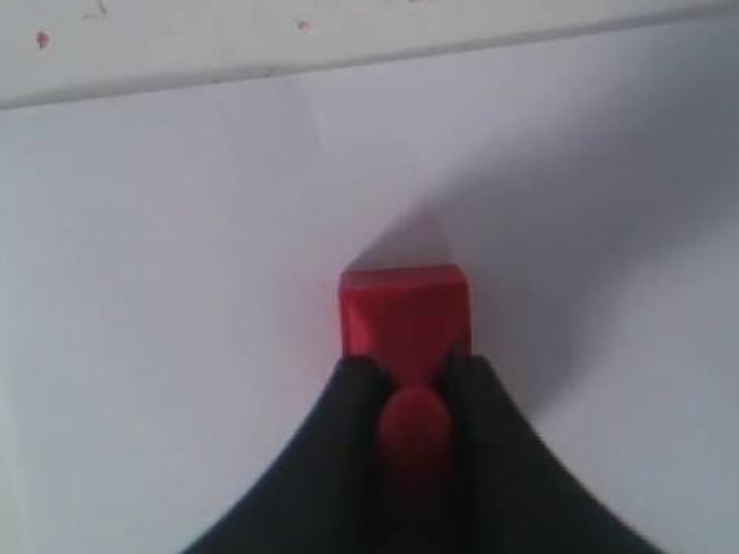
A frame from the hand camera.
Prompt: the depth at the spot located at [400, 314]?
Response: Approx. 115 millimetres

Prompt: How far off is the paper located at [166, 273] from whoever took this picture?
Response: Approx. 127 millimetres

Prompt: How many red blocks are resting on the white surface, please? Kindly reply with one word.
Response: One

Prompt: What's the camera depth reading for the spot at [317, 195]?
Response: Approx. 125 millimetres

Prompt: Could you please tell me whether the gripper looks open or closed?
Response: The gripper looks nearly closed, with its dark fingers close together.

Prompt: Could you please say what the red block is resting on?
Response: The red block is resting on a white, paper-like surface.

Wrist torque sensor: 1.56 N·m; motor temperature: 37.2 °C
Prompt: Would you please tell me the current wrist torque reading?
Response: The wrist torque reading is 1.56 N·m.

